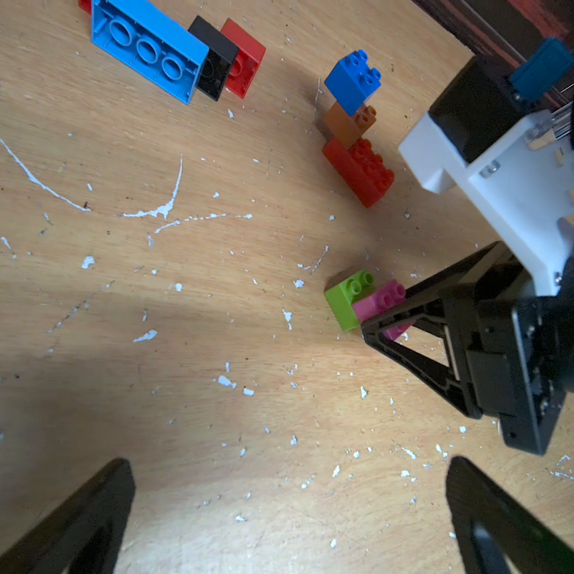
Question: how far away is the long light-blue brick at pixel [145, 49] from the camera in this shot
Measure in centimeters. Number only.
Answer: 20.3

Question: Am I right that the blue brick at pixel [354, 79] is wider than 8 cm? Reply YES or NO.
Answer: NO.

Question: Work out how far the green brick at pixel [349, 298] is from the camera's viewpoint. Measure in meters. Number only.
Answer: 0.221

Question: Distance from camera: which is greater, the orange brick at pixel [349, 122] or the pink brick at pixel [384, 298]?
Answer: orange brick

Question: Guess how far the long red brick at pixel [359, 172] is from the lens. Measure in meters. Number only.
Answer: 0.276

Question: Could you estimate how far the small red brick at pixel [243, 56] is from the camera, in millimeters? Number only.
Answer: 232

